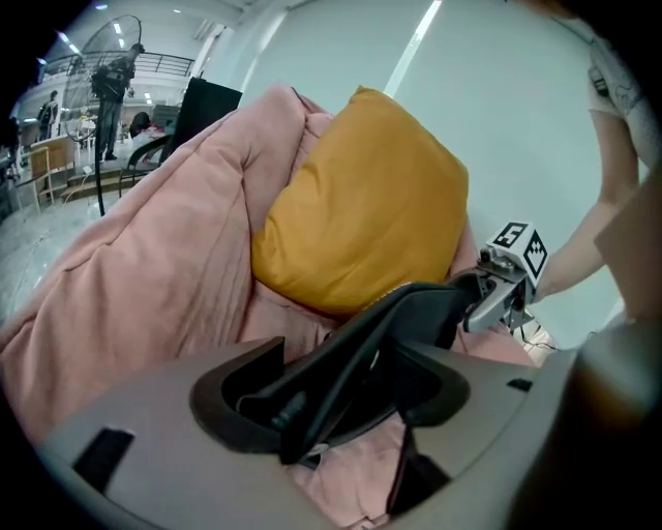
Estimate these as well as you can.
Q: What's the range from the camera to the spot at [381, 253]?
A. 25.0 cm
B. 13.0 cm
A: A
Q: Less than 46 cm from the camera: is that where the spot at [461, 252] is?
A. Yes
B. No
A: A
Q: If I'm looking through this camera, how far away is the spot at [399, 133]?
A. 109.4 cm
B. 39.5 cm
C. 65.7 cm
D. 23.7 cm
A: D
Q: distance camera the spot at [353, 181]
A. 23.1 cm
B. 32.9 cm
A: A
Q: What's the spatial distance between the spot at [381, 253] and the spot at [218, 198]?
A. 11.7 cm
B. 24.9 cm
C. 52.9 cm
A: B
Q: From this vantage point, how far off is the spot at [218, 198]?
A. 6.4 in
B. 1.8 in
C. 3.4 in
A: A
